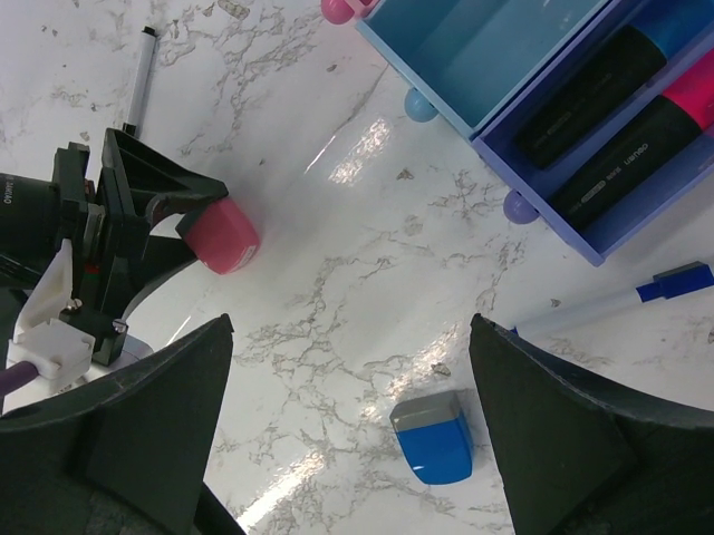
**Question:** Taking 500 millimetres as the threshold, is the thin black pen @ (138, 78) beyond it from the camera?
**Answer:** no

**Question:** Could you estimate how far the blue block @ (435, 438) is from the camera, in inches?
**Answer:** 10.6 inches

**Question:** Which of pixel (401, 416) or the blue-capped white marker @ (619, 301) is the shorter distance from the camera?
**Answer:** the blue-capped white marker @ (619, 301)

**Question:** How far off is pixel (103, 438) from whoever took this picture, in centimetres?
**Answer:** 7.3 centimetres

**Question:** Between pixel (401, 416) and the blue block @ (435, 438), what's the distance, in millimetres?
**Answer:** 25 millimetres

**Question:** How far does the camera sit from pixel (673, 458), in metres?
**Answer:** 0.054 metres

